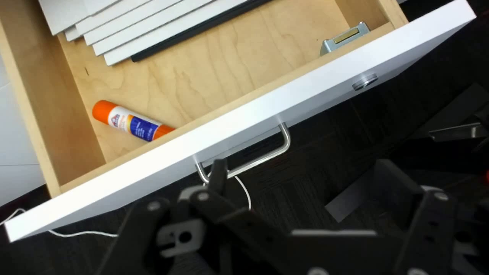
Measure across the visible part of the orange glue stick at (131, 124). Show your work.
Physical size ≈ 2.4 cm
Opposite edges: (128, 132), (136, 113)
Size in the image = √((136 - 128)² + (132 - 113)²) = 21 px
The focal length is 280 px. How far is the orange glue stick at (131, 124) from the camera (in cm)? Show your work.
Depth = focal length · physical size / size in the image = 280 · 2.4 / 21 = 32.0 cm
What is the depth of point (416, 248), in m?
0.077
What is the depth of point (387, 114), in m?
0.942
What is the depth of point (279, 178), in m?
0.979
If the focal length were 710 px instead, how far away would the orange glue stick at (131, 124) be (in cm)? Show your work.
Depth = focal length · physical size / size in the image = 710 · 2.4 / 21 = 81.1 cm
